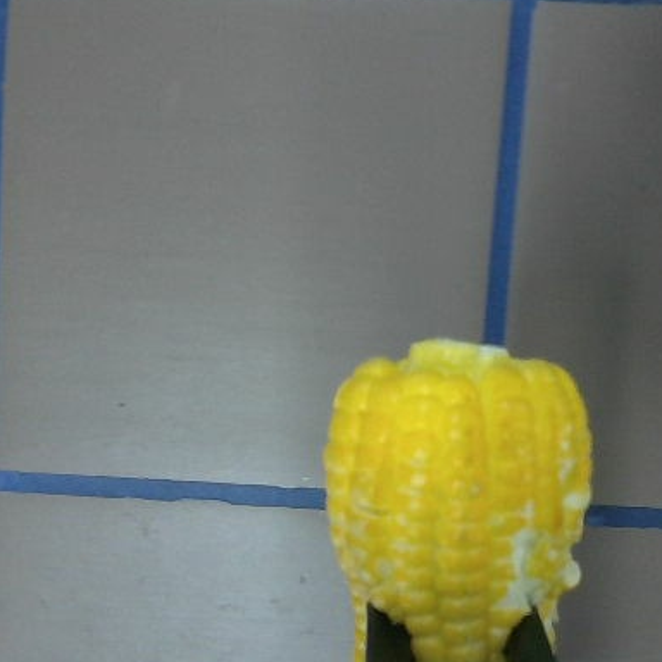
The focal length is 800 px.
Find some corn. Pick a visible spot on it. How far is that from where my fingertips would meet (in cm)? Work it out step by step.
Where the fingertips would meet: pixel (449, 650), depth: about 16.0 cm
Corn: pixel (457, 454), depth: about 14.6 cm
Forward = object depth - fingertip depth = 14.6 - 16.0 = -1.4 cm
Right of the fingertips: about 0.0 cm
Down from the fingertips: about -4.1 cm
Total distance = sqrt(forward^2 + right^2 + down^2) = sqrt((-1.4)^2 + 0.0^2 + (-4.1)^2) = 4.3 cm
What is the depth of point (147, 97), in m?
0.38
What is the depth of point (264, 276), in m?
0.38
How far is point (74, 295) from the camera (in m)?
0.39
